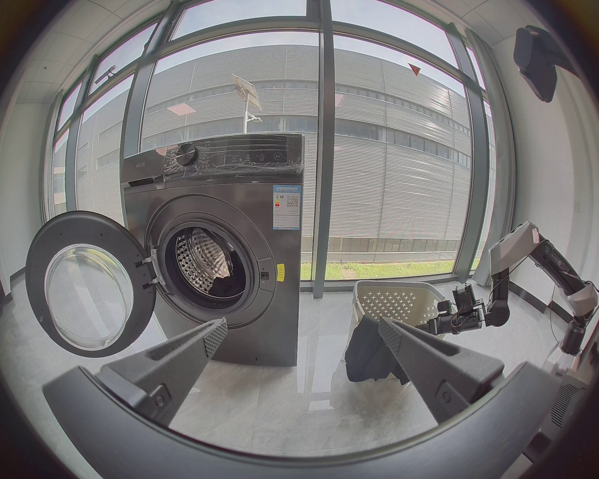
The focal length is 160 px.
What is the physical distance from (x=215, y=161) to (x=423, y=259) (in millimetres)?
1625

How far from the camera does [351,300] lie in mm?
1064

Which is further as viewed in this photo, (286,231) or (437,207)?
(437,207)

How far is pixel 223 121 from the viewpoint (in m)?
0.88

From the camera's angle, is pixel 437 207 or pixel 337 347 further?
pixel 437 207

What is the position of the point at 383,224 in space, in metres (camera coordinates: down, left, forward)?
(-0.105, -0.615, 1.099)

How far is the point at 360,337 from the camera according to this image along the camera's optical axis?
1.425 feet

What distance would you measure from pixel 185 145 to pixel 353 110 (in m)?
1.01

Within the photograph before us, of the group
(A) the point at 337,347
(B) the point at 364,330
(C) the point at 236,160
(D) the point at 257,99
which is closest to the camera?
(C) the point at 236,160

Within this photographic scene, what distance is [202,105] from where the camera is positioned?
838 mm

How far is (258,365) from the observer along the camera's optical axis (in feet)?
1.87

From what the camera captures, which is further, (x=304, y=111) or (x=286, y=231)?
(x=304, y=111)

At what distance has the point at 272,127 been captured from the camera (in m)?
0.90

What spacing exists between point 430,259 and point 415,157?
906 mm

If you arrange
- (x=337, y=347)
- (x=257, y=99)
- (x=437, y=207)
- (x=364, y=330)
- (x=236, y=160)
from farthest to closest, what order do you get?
1. (x=437, y=207)
2. (x=257, y=99)
3. (x=337, y=347)
4. (x=364, y=330)
5. (x=236, y=160)

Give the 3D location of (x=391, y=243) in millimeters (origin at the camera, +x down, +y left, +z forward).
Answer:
(35, -715, 1156)

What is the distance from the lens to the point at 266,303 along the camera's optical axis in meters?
0.48

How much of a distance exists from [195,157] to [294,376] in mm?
845

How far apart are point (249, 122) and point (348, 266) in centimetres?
123.0

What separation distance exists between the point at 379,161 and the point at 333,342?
113.5 centimetres

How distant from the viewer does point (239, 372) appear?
0.54m

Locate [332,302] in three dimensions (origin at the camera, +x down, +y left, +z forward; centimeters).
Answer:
(43.3, -22.8, 104.6)

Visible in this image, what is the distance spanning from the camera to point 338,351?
0.67 metres
